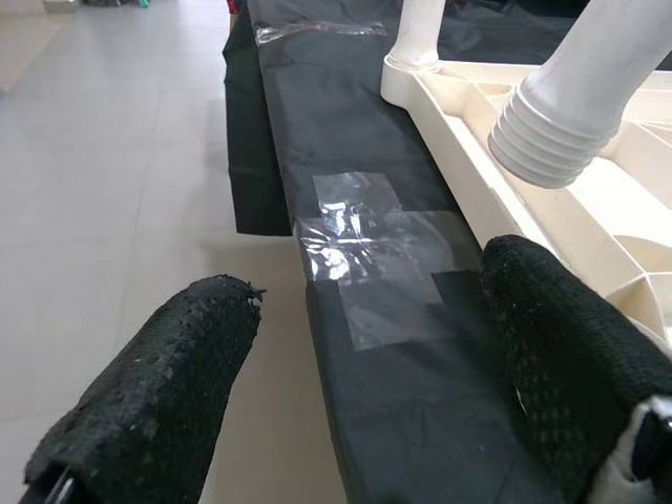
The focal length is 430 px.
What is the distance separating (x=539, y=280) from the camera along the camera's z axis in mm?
82

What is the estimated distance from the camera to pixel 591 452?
63mm

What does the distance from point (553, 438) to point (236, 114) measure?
0.878m

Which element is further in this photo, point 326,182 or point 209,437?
point 326,182

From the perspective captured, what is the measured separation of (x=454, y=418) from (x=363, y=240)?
122mm

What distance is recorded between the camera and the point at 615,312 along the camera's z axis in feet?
0.232

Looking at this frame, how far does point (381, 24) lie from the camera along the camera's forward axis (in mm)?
632

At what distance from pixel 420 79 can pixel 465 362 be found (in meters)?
0.289

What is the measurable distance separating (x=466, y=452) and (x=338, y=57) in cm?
46.4

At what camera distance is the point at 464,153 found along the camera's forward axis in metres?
0.298

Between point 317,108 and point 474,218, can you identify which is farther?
point 317,108

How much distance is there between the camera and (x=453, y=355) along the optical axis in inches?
8.40

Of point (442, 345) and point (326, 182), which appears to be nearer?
point (442, 345)

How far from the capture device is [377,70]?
1.608ft

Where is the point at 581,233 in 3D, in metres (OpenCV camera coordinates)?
(0.142, -0.013, 0.251)

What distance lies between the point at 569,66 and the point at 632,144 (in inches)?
9.17

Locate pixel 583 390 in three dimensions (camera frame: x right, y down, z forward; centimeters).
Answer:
(3.7, 2.1, 6.5)

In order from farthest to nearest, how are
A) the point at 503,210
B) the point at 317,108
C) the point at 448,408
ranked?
the point at 317,108 > the point at 503,210 > the point at 448,408

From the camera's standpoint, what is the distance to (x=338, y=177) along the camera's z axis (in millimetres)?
325

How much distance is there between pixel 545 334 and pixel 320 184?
10.09 inches

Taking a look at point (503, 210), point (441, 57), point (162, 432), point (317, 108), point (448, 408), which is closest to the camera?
point (162, 432)

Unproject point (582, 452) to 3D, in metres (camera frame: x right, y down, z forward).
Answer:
(0.036, 0.030, 0.064)

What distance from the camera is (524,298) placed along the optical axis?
83 millimetres
